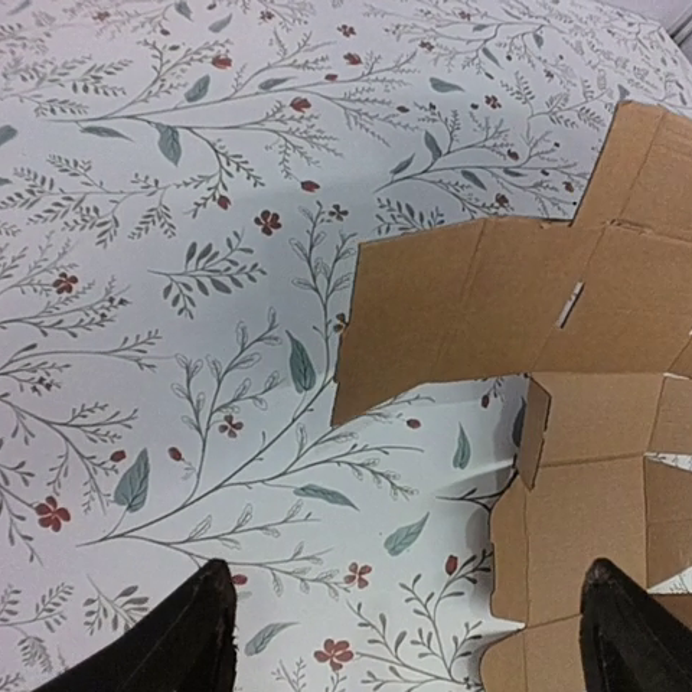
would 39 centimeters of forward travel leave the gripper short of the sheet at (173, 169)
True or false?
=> False
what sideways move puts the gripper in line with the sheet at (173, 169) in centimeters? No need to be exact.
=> 15 centimeters to the left
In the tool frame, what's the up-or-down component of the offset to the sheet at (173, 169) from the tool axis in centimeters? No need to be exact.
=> 7 centimeters up
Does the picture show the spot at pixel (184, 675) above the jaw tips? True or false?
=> False
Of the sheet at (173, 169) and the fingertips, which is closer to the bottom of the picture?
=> The fingertips
